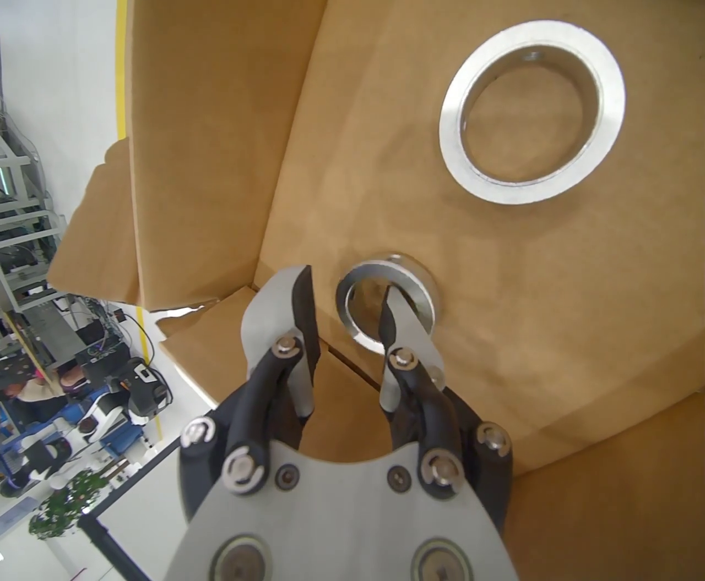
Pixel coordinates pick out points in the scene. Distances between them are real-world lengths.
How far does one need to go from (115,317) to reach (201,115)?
336.1 cm

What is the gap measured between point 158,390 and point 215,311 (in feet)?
10.735

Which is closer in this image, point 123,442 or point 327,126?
point 327,126

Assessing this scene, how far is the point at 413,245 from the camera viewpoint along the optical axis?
0.117m

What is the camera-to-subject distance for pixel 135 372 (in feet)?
8.871

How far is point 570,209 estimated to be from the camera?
0.084 m

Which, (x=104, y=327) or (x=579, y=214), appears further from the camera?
(x=104, y=327)

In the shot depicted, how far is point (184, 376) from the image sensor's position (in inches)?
5.59

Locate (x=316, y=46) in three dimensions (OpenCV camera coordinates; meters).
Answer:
(-0.012, -0.104, 0.105)

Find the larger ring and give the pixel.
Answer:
(532,114)

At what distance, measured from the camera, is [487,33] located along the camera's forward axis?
0.077 m

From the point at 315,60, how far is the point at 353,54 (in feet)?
0.060

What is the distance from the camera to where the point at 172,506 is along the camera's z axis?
1.398 feet

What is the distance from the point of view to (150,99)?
0.086 meters

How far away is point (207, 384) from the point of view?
0.454ft

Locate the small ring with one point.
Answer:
(347, 290)

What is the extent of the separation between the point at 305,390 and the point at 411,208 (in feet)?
0.275

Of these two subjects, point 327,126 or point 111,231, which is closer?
point 327,126

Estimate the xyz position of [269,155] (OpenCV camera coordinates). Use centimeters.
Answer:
(-3.7, -6.9, 13.0)
